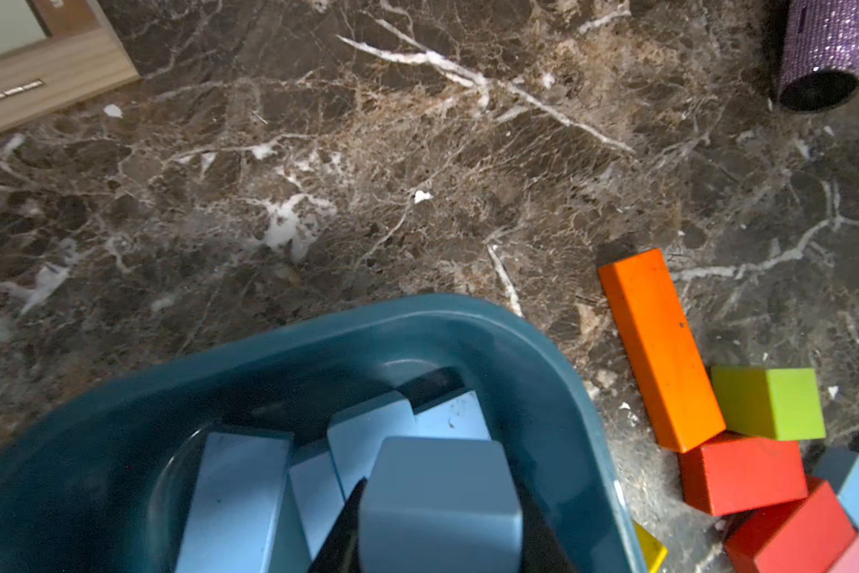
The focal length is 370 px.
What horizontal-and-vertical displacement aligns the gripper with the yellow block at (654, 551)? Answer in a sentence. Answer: In the wrist camera view, aligning the jaws with the yellow block at (654, 551) takes a move of 3.5 inches right and 2.7 inches down.
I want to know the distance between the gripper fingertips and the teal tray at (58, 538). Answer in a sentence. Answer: The separation between the fingertips and the teal tray measures 4.0 inches.
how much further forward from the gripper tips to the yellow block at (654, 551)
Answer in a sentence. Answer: The forward offset of the yellow block at (654, 551) from the gripper's fingertips along the gripper's axis is 0.9 inches.
